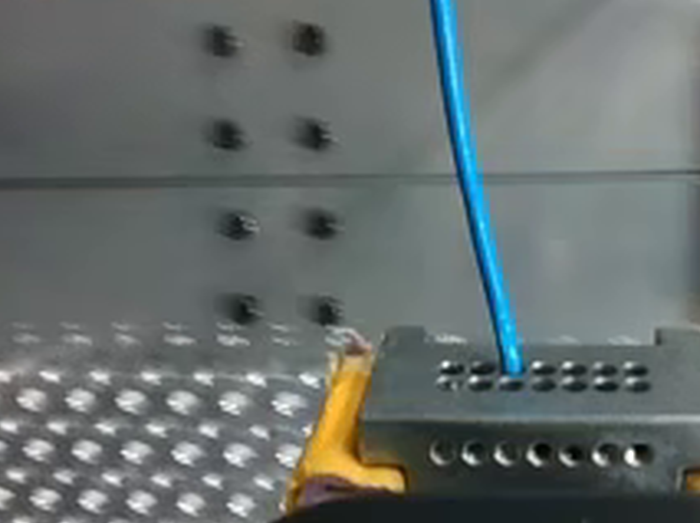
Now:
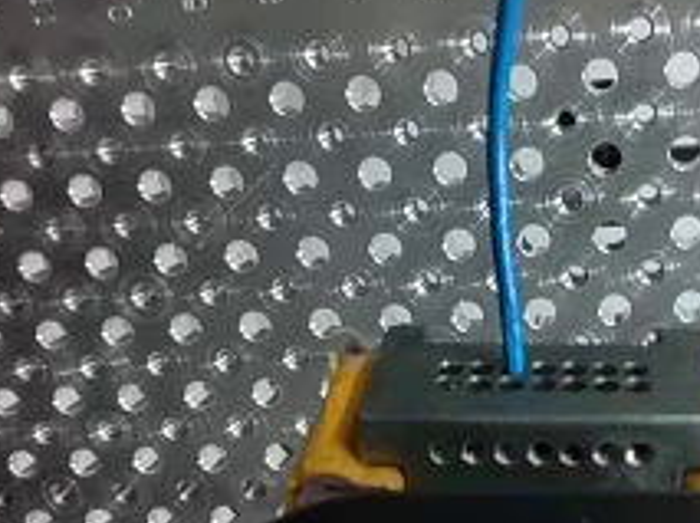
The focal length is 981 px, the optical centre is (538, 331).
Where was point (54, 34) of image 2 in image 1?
[289, 348]
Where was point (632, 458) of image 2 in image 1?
moved
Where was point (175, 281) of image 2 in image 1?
out of view
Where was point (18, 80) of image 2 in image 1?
[257, 375]
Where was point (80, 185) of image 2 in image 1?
[291, 450]
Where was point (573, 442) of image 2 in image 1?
moved
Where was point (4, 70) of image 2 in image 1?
[249, 369]
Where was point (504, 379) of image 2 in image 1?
on the gripper
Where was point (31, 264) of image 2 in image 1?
[244, 502]
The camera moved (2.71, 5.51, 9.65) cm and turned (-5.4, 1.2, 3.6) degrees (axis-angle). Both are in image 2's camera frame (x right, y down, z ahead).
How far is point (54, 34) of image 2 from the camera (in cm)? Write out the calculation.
Same point in image 1: (289, 348)
Lens distortion: small
Without the rotation = (289, 348) rotated by (5.4, -1.2, -3.6) degrees = (265, 272)
Parallax in y = 272 − 34 = 238 px
Pixels from centre = 272 − 331 = -59 px
Depth = (focal length × move down − pixels from centre × move ahead) / parallax = (981 × 5.51 − (-59) × 9.65) / 238 = (5405.31 − (-569.35)) / 238 = 5974.66 / 238 = 25.1 cm
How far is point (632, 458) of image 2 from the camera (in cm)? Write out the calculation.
Same point in image 1: it moved, so can't triangulate
Estimated depth ≈ 11.4 cm
